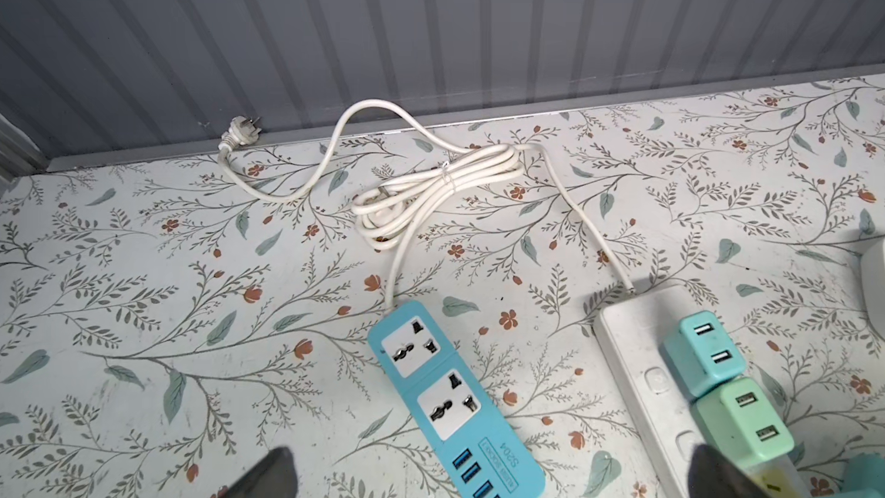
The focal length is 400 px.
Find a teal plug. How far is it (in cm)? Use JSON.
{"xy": [707, 361], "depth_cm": 24.4}
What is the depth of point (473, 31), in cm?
43.5
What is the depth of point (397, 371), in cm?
28.8
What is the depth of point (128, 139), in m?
0.475
